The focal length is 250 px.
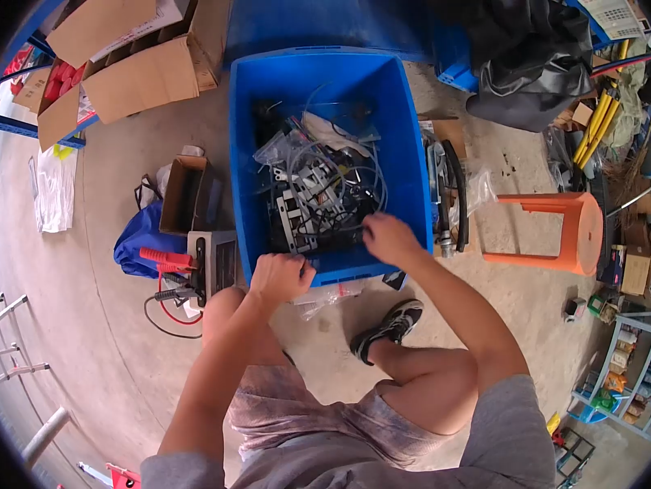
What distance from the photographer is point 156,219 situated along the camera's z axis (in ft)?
2.21

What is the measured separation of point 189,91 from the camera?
41.7 centimetres

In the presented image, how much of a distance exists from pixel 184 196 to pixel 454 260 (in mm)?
983

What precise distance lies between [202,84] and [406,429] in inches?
36.85

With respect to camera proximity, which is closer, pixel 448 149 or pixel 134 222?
pixel 134 222

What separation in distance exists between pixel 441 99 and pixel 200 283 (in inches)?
43.51

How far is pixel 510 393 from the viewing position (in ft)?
0.71

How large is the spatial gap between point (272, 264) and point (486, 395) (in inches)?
16.59

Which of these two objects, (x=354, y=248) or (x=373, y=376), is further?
(x=373, y=376)

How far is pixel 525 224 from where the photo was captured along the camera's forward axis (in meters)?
0.99

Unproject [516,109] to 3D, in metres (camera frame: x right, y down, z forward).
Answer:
(0.605, -0.430, 0.540)

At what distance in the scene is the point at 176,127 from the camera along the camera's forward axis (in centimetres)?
71.8

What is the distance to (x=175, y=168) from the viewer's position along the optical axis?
0.58 metres

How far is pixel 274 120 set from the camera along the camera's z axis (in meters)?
0.73

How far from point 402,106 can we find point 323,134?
29.4cm

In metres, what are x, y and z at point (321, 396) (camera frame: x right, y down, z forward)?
(-0.024, 0.609, 0.879)

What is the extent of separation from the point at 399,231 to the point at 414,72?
0.81 meters

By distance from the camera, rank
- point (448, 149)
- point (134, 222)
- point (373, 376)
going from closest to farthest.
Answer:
point (134, 222)
point (448, 149)
point (373, 376)

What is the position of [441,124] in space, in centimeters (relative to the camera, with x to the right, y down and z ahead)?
(44.7, -46.6, 81.7)

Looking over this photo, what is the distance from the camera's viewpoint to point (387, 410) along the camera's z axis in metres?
0.45

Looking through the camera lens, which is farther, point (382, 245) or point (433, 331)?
point (433, 331)

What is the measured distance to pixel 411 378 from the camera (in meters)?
0.47

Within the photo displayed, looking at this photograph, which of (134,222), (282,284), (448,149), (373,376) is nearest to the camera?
(282,284)
